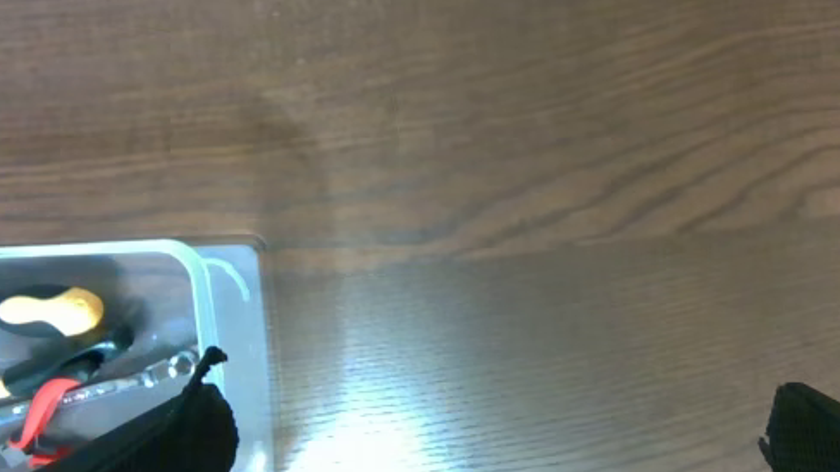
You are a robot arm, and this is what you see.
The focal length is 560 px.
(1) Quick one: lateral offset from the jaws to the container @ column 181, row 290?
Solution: left by 0.199 m
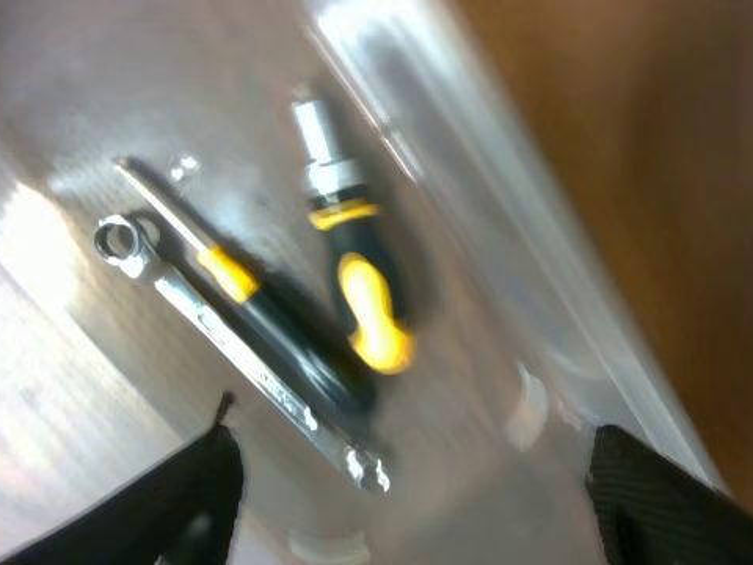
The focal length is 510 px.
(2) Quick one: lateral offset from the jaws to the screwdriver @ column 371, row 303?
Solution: left by 0.018 m
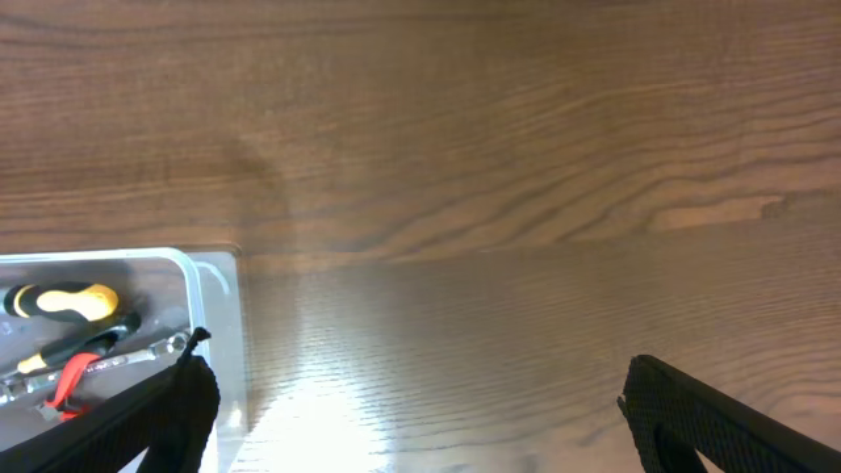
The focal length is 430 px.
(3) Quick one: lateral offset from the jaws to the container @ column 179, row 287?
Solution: left by 0.197 m
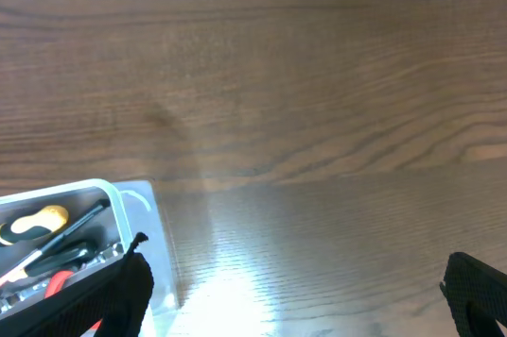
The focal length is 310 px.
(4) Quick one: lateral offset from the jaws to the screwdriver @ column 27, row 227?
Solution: left by 0.278 m
